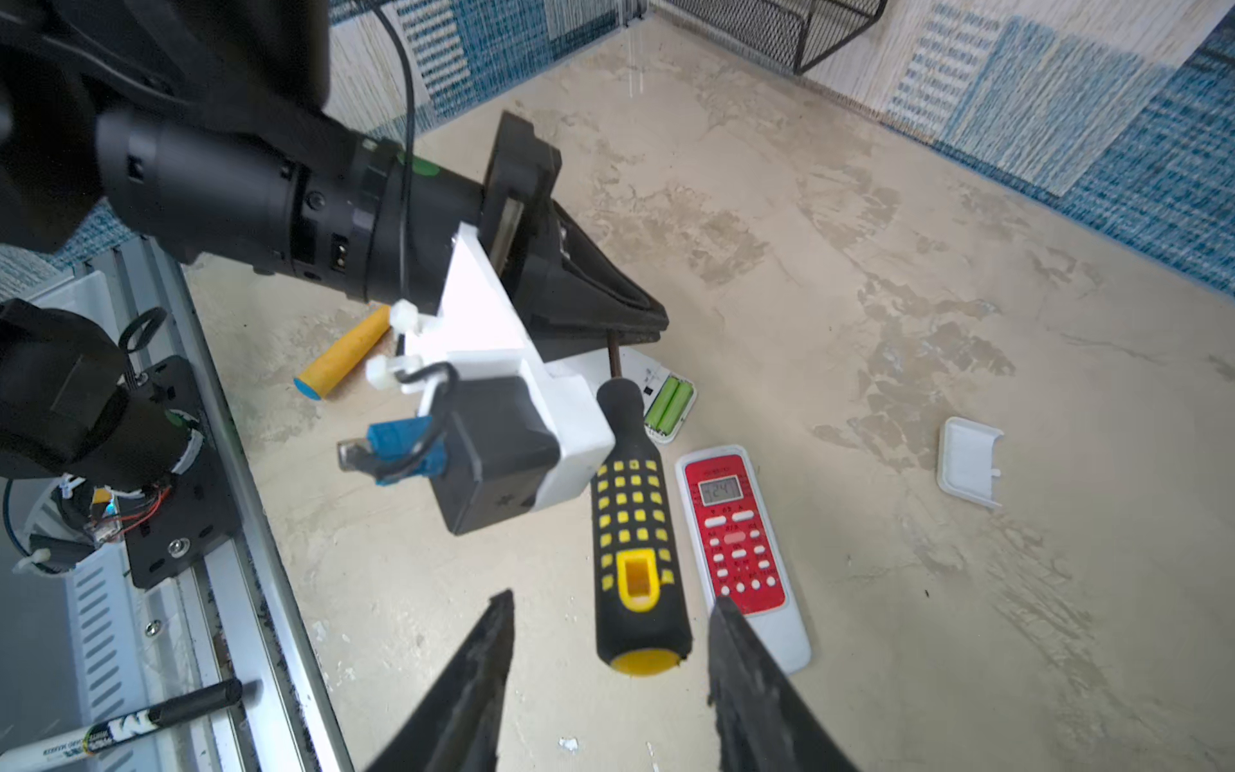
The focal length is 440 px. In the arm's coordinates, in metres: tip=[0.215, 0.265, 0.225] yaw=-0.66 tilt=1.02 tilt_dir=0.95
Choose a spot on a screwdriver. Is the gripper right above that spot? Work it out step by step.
Screwdriver: at (645, 639)
Where the gripper would land: (610, 633)
Gap right in the picture ≈ 0.008 m
Gap up in the picture ≈ -0.001 m
Picture right, in the arm's axes = (cos(yaw), sin(yaw)) = (cos(-0.66), sin(-0.66)) = (0.790, -0.613)
Picture up, in the arm's axes = (-sin(yaw), cos(yaw)) = (0.613, 0.790)
Move = gap right * picture right + gap up * picture up = 0.008 * (0.790, -0.613) + (-0.001) * (0.613, 0.790) = (0.006, -0.006) m
New position = tip + move = (0.215, 0.265) + (0.006, -0.006) = (0.221, 0.259) m
Length of the move = sqrt(0.006^2 + (-0.006)^2) = 0.008 m
Lined up (within 0.02 m)? 0.008 < 0.02, so yes
